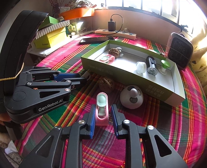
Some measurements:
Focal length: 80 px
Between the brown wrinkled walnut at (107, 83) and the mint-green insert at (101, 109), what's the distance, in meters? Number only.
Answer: 0.046
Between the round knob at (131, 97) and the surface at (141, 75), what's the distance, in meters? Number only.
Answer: 0.088
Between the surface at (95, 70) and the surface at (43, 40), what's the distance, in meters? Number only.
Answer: 0.448
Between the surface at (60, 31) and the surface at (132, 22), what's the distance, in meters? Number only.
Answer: 0.483
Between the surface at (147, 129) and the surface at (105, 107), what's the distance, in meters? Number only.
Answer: 0.063
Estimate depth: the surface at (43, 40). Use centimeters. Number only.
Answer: 32.5
